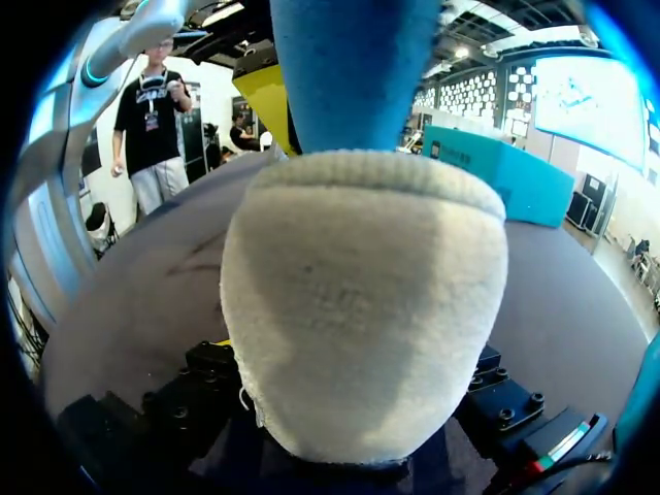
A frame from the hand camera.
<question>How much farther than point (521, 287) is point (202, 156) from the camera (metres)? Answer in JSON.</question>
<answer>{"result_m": 2.165}</answer>
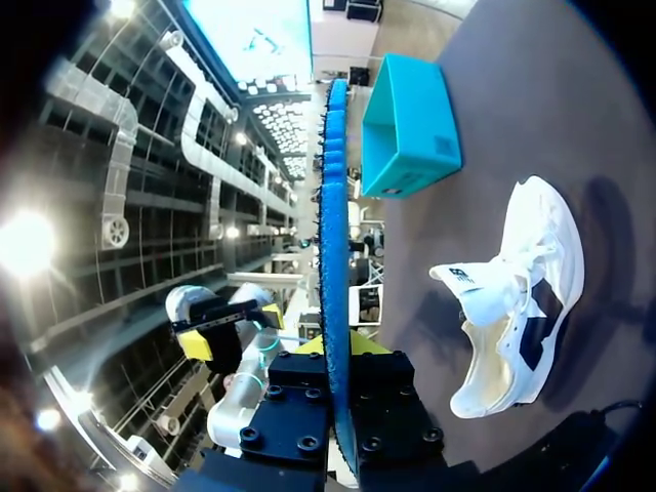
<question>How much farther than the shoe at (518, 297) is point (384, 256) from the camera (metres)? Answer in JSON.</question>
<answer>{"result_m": 0.810}</answer>
